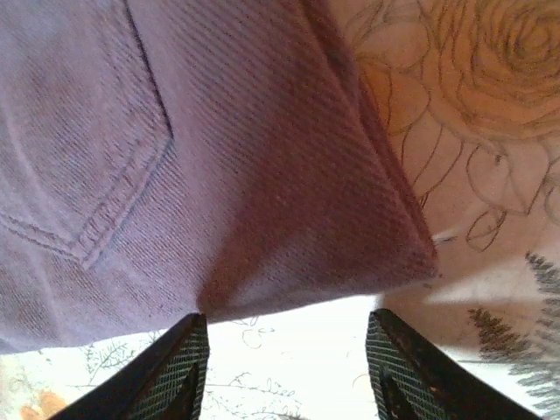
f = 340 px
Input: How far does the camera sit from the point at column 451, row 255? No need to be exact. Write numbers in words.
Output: eighty-three millimetres
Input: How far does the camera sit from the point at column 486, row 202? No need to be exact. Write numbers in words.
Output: seventy-seven millimetres
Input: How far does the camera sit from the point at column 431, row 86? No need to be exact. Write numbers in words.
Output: seventy-five millimetres
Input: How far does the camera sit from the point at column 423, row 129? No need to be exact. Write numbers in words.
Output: seventy-eight millimetres
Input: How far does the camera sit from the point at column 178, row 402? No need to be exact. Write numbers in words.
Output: seventy-six millimetres
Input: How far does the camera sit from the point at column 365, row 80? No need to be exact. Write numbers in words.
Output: eighty millimetres
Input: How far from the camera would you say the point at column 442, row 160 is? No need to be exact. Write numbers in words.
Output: seventy-eight millimetres
